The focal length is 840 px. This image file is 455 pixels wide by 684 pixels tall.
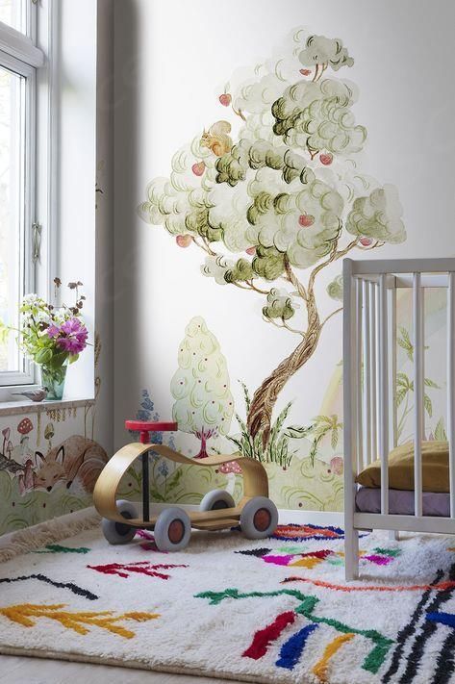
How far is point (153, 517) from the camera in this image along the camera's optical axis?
2.93 metres

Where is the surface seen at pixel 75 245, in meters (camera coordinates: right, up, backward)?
(-0.55, 0.35, -3.05)

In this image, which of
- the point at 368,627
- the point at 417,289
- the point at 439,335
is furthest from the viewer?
the point at 439,335

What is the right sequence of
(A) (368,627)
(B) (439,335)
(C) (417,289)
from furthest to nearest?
(B) (439,335) > (C) (417,289) > (A) (368,627)

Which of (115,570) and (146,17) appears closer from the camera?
(115,570)

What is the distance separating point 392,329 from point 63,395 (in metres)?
1.17

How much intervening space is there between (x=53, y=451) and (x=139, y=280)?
0.75 meters

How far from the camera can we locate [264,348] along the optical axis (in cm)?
297

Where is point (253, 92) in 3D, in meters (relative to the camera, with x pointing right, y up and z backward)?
(0.09, 0.89, -2.98)

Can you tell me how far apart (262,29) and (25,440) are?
1649 mm

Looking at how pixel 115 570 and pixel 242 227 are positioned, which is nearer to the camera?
pixel 115 570

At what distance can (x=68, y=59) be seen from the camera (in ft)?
10.1

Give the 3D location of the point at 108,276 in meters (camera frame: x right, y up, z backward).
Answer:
(-0.45, 0.25, -3.14)

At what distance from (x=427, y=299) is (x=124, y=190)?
3.93ft

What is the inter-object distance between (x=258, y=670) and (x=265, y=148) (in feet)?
6.39

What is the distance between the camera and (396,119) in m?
2.84

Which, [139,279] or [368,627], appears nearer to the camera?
[368,627]

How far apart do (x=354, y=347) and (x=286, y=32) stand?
4.54 ft

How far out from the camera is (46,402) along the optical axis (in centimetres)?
272

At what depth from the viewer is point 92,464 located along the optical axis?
301 cm

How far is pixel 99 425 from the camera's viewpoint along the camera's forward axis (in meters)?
3.07

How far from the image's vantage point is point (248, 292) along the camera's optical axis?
2.99m

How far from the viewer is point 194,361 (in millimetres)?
3047
